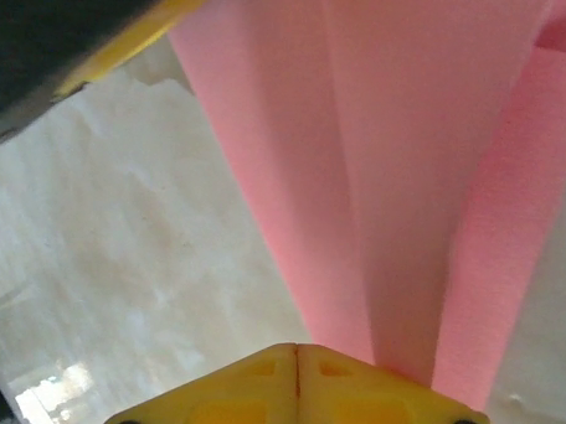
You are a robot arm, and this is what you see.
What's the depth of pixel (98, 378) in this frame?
206 millimeters
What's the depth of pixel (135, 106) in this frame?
132 millimeters
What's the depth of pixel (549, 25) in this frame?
60 millimeters
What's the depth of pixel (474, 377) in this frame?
81 millimeters
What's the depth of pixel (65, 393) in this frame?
245 millimeters
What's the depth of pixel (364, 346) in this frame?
97 millimeters
